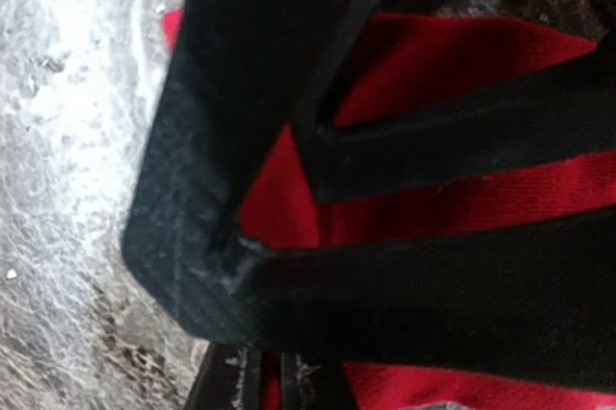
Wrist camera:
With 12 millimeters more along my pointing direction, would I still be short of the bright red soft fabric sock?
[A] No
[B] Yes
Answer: [B] Yes
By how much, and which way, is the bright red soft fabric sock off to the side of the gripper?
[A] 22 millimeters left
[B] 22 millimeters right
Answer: [B] 22 millimeters right
